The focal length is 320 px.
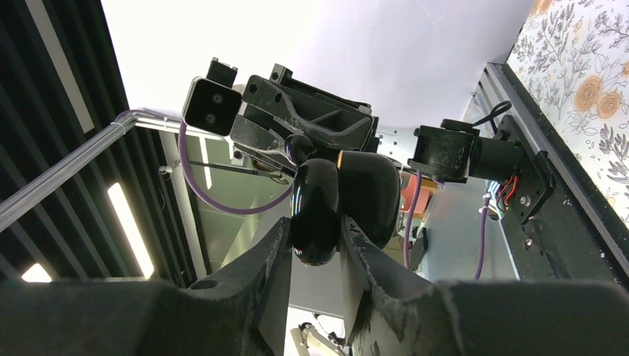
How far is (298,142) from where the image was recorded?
0.15 meters

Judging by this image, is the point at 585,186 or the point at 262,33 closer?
the point at 585,186

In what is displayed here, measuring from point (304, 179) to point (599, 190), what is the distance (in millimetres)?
342

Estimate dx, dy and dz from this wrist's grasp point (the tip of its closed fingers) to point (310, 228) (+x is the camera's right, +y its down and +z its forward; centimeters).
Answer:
(-0.2, 0.1, -1.5)

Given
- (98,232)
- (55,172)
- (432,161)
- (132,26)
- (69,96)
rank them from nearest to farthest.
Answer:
(432,161) < (55,172) < (132,26) < (69,96) < (98,232)

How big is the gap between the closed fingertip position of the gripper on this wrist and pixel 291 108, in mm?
84

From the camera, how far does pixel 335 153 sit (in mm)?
183

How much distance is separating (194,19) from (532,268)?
2.702 ft

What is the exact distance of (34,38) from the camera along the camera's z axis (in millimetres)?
1708

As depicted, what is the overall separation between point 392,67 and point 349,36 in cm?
12.0

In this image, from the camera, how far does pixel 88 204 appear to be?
2302mm

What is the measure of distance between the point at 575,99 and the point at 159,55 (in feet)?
2.89

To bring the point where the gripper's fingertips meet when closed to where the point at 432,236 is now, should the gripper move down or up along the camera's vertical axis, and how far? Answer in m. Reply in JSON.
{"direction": "down", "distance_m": 0.125}

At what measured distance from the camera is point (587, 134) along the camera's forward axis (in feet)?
1.15

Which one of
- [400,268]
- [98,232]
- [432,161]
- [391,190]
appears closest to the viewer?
[400,268]

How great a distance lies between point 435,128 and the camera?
1.524 feet

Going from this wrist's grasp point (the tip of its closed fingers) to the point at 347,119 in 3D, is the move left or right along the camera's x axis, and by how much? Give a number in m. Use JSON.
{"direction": "right", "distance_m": 0.022}

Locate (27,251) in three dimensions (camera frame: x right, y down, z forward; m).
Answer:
(-1.746, 0.422, 1.906)

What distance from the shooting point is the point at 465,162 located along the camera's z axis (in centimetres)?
46.4

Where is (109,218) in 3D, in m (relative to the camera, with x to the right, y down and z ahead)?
(-1.688, 0.298, 2.579)

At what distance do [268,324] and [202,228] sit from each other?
4093mm

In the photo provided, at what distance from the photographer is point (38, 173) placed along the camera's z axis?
1893mm

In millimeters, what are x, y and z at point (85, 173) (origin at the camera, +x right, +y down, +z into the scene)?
(-1643, -60, 2249)

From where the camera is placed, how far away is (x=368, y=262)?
0.286 feet

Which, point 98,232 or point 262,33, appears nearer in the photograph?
point 262,33

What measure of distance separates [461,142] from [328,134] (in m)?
0.34
